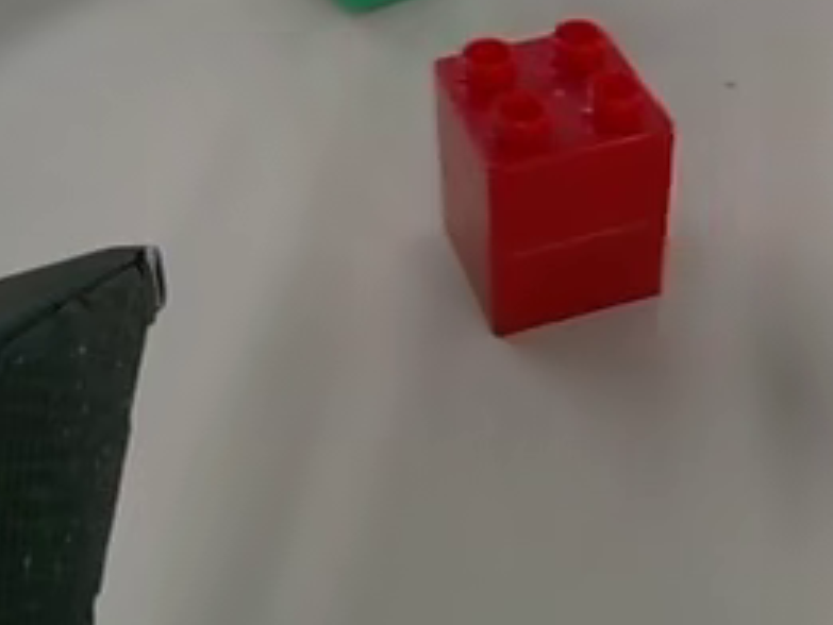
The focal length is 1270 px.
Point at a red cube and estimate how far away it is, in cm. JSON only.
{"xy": [550, 176], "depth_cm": 19.5}
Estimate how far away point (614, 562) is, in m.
0.181
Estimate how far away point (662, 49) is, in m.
0.278
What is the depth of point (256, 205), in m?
0.238
